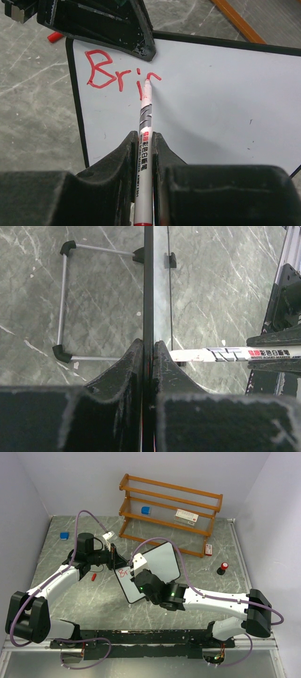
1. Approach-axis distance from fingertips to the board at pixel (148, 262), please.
3.2 centimeters
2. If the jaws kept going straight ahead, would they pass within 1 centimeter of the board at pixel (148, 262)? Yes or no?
no
